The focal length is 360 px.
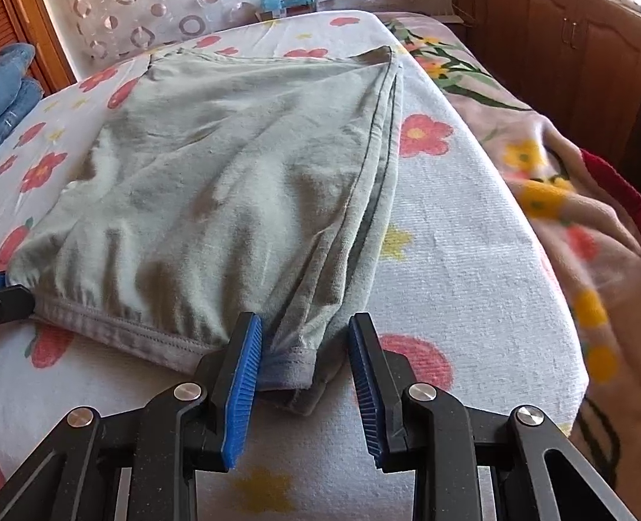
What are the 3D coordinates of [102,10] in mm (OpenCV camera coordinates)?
(-1257, -1426, 1474)

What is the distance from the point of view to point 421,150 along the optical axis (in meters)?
0.231

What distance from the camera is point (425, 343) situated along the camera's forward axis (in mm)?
154

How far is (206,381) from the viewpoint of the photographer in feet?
0.291

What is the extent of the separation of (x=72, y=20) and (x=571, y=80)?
2.570 metres

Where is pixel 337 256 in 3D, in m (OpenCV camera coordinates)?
(0.007, -0.002, 0.149)

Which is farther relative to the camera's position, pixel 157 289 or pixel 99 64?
pixel 99 64

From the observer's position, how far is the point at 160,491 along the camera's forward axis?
52 mm

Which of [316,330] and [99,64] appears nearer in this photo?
[316,330]

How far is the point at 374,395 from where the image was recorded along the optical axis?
0.084 meters

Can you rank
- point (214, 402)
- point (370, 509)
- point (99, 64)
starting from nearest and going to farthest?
point (214, 402) → point (370, 509) → point (99, 64)

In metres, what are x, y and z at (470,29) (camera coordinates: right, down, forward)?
(0.830, -1.228, 1.582)

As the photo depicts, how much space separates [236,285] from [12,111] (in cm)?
43.4

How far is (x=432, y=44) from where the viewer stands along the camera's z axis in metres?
0.961

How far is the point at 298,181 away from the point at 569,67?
1380 mm

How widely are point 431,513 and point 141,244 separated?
16.7 cm

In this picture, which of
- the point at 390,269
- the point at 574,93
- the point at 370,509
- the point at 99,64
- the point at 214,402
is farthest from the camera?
the point at 99,64

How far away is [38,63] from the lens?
93.6 cm

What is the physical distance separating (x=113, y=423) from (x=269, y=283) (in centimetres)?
8.5

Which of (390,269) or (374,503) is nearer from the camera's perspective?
(374,503)

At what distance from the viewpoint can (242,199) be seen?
16.6cm

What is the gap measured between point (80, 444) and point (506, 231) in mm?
206

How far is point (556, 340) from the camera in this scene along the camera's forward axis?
14.7cm
